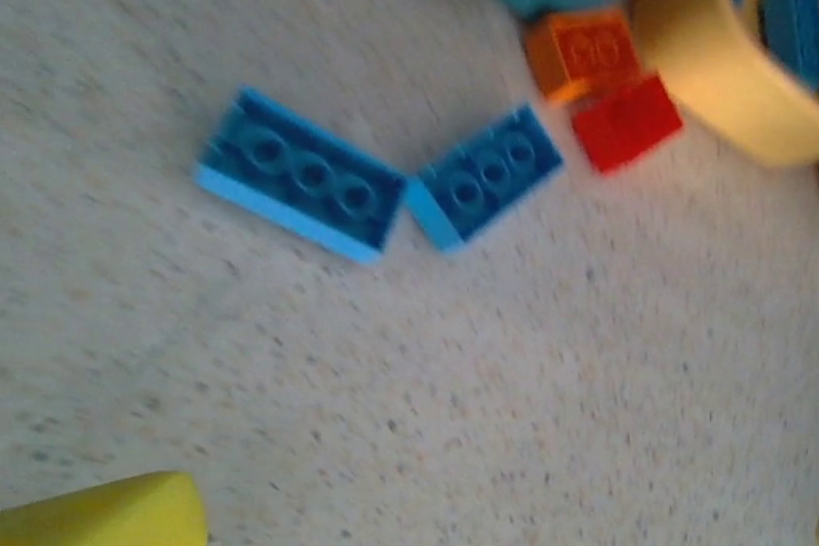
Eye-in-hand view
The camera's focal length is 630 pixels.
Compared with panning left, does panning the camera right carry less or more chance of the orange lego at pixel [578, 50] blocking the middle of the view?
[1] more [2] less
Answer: 1
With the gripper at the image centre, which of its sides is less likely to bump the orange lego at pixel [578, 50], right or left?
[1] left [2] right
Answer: 1
